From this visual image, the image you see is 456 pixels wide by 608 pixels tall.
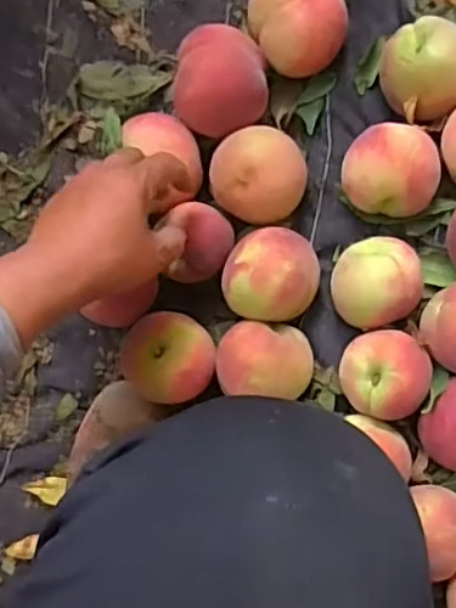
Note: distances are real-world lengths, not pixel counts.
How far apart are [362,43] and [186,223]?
204 mm

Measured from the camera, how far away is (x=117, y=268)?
1.391ft

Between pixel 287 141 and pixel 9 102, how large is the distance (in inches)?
9.93

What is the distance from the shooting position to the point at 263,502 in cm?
19.3

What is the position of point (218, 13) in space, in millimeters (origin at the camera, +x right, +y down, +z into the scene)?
(-7, -241, 607)

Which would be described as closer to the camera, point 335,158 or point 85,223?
point 85,223

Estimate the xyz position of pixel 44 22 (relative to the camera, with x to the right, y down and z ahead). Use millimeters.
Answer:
(-155, -237, 623)

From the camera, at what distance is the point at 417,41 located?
0.53 m

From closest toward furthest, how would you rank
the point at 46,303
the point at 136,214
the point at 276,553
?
the point at 276,553, the point at 46,303, the point at 136,214

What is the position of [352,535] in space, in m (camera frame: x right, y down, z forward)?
(0.036, 0.067, 0.195)

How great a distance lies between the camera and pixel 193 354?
544 mm

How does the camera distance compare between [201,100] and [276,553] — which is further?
[201,100]

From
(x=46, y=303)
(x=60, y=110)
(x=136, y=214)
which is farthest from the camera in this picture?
(x=60, y=110)

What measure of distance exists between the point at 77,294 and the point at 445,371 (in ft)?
0.98

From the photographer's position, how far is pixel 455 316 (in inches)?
19.99

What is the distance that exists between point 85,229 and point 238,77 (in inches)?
7.80

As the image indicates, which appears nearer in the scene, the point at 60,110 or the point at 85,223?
the point at 85,223

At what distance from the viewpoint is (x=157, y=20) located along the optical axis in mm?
607

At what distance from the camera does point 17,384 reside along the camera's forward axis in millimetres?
618

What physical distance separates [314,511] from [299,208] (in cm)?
41.1

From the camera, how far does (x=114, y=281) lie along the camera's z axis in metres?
0.42

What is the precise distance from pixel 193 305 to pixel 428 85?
0.827ft

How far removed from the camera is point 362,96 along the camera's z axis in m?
0.57
